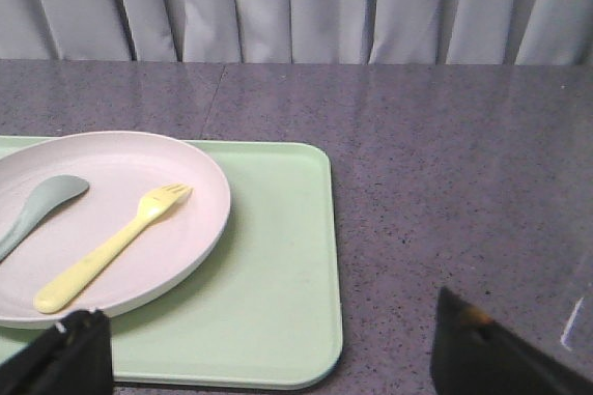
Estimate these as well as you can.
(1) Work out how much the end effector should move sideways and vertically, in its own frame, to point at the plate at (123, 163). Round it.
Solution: left 13cm, down 6cm
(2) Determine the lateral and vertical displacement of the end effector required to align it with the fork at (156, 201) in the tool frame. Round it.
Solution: left 9cm, down 7cm
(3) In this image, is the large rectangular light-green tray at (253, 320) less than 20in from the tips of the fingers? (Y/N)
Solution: Y
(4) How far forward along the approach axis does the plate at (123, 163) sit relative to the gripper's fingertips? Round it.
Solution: around 35cm
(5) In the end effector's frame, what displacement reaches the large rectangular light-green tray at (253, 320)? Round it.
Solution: left 1cm, down 12cm, forward 19cm
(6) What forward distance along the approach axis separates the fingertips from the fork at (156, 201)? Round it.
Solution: around 29cm
